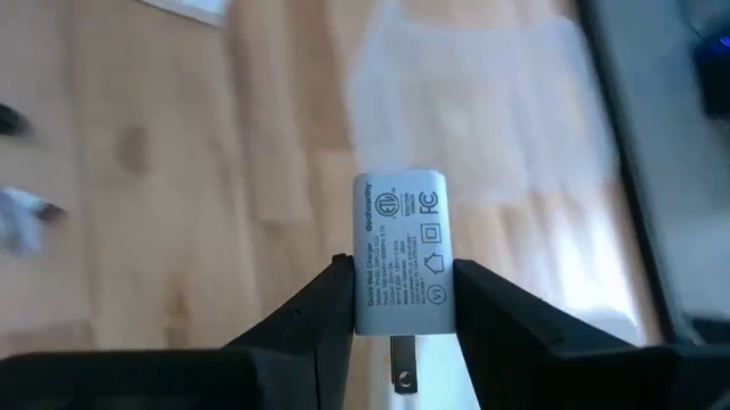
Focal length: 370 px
The gripper's vertical error to the metal prong at pixel (404, 375), expressed in its own frame, is 2.1 centimetres down.
The image puts the metal prong at pixel (404, 375) at a depth of 9.9 centimetres.
